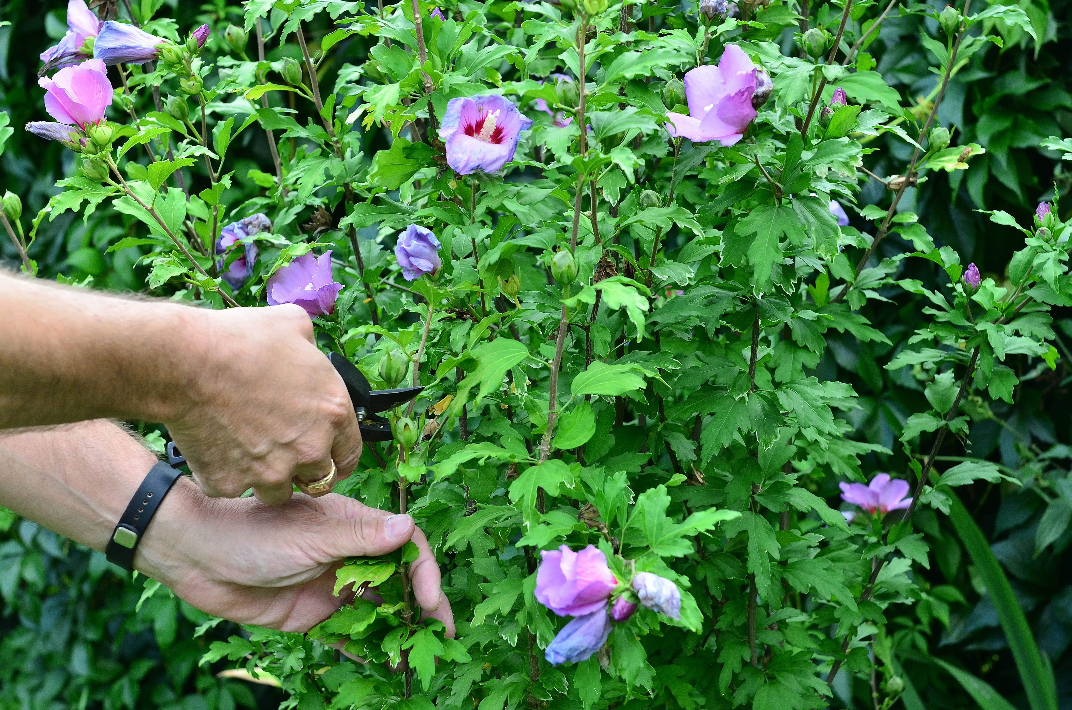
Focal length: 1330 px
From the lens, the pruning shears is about 0.747 meters away.
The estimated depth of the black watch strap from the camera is 0.848 meters.
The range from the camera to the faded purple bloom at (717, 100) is 0.725 meters.
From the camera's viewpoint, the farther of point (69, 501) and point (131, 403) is point (69, 501).
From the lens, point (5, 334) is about 0.637 meters away.
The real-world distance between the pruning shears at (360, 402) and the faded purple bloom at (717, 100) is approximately 0.259 meters.
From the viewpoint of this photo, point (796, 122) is 0.803 meters away.
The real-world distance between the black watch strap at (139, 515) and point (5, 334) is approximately 0.239 meters.
